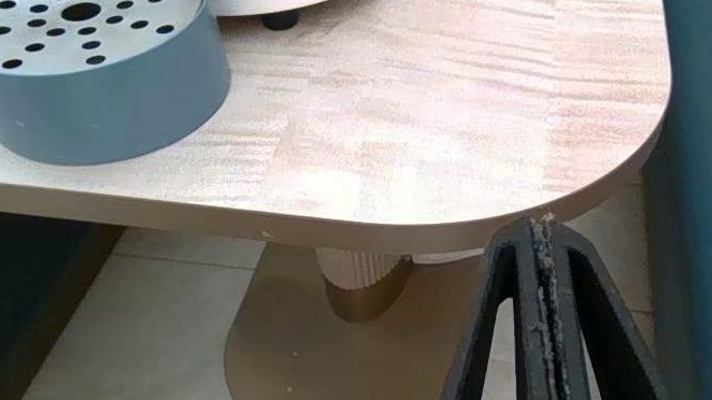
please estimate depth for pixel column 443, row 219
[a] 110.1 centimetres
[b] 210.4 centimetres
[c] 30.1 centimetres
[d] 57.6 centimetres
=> [c] 30.1 centimetres
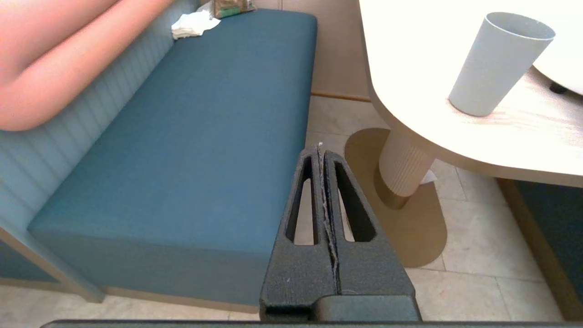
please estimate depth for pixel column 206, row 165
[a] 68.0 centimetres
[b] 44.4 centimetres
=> [a] 68.0 centimetres
